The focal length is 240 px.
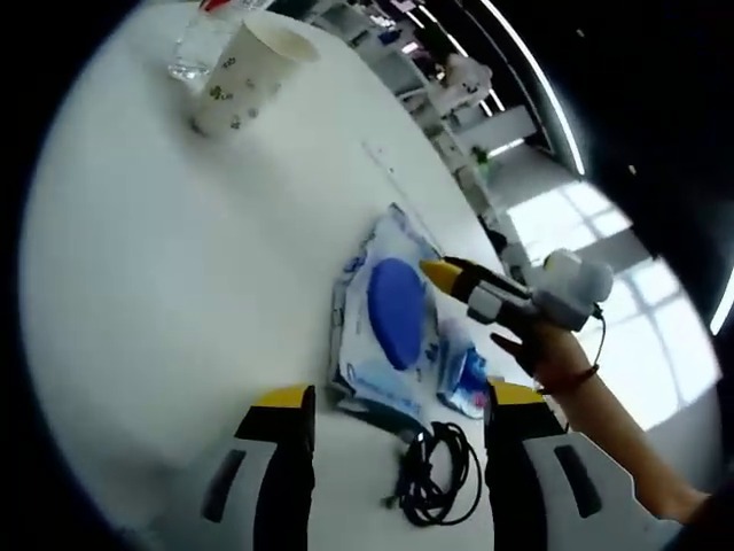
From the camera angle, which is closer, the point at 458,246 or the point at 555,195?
the point at 458,246

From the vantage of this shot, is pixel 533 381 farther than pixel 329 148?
Yes

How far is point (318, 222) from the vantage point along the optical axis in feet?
0.586

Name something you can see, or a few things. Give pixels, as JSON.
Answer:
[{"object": "coiled black cable", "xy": [436, 476]}, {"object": "white round table", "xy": [172, 287]}, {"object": "clear plastic bag", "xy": [207, 41]}, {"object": "printed paper cup", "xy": [246, 69]}]

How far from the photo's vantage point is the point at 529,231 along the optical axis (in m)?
3.288

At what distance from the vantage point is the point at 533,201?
3.627m

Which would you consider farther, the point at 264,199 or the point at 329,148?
the point at 329,148

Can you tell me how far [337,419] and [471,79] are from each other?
257.3 cm

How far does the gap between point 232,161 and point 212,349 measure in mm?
121

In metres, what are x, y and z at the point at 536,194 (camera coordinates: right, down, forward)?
(2.620, -1.610, 3.687)

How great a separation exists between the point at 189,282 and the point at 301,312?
6.9cm

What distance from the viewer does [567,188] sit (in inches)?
127.50

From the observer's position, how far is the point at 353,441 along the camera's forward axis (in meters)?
0.130

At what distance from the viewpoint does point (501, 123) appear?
4.210 m

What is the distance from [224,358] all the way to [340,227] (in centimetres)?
14.0

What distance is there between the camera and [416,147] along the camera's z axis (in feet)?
1.857

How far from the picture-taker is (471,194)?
3175 mm

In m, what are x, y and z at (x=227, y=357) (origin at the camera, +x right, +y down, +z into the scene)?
(-0.078, 0.035, 0.092)
